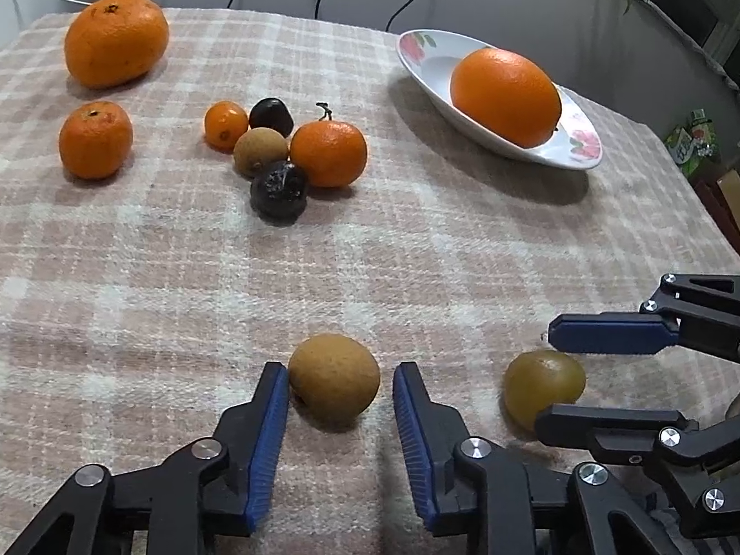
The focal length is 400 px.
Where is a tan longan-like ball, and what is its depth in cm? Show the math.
Position in the image: (260, 153)
Edges: (233, 163), (282, 135)
Size in pixels = √((282 - 233)² + (163 - 135)²) = 56 px
Physical size ≈ 2.7 cm
Distance from the camera = focal length × physical size / size in pixels = 400 × 2.7 / 56 = 19.3 cm
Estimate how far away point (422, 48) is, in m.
0.279
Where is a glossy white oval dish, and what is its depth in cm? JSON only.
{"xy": [575, 146], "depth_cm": 26.0}
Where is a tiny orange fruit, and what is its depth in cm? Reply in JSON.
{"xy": [225, 125], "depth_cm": 18.5}
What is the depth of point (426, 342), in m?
0.155
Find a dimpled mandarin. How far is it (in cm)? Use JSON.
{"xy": [95, 140], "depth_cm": 14.7}
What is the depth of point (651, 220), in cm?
27.9
